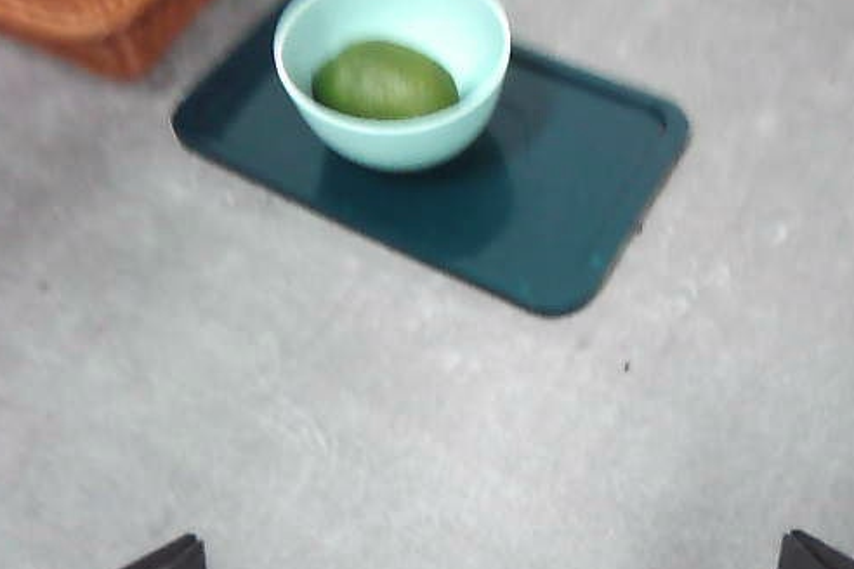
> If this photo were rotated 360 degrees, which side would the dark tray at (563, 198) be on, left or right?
right
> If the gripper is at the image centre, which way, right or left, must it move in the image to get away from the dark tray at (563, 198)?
left
